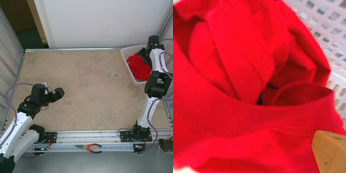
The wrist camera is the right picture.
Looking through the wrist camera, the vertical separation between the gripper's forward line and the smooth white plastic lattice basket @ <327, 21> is 6.7cm up.
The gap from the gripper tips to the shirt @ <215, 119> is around 2.5cm.
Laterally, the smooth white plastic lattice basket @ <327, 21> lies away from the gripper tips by 7.8cm to the right.
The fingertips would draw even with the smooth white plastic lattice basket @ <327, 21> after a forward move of 7.4cm.
